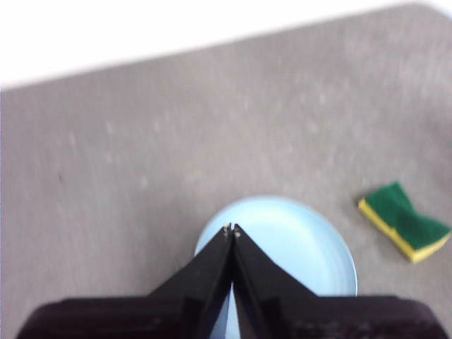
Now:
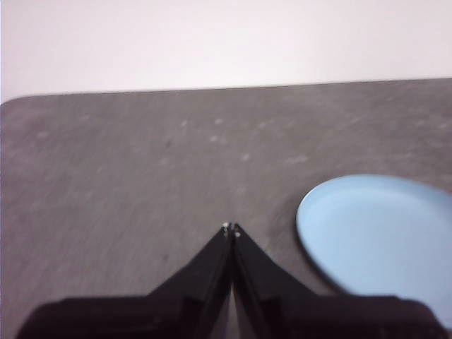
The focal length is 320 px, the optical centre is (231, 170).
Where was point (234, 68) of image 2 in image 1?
[115, 45]
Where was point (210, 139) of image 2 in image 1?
[105, 161]
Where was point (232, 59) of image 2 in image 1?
[111, 36]
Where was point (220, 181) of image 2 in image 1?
[123, 223]
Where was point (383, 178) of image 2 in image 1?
[265, 200]
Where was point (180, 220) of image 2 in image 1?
[90, 286]
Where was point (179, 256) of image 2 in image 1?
hidden
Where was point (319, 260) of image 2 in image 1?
hidden
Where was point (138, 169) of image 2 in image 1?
[34, 223]
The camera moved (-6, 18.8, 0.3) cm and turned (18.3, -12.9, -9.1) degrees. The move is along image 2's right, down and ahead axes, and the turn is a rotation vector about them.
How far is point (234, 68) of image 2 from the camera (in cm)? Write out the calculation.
In image 1: (115, 45)
Lens distortion: small
Corrected for the turn = (115, 45) rotated by (-18.3, 12.9, 9.1) degrees = (208, 147)
Disparity in y = 147 - 68 = 79 px
Pixels from centre = 147 - 170 = -23 px
Depth = (focal length * move down - pixels from centre * move ahead) / disparity = (320 * 18.8 - (-23) * 0.3) / 79 = (6016 - (-6.9)) / 79 = 6022.9 / 79 = 76.2 cm
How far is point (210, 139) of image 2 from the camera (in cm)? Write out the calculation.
In image 1: (105, 161)
Lens distortion: small
Corrected for the turn = (105, 161) rotated by (-18.3, 12.9, 9.1) degrees = (175, 249)
Disparity in y = 249 - 139 = 110 px
Pixels from centre = 249 - 170 = 79 px
Depth = (focal length * move down - pixels from centre * move ahead) / disparity = (320 * 18.8 - 79 * 0.3) / 110 = (6016 - 23.7) / 110 = 5992.3 / 110 = 54.5 cm
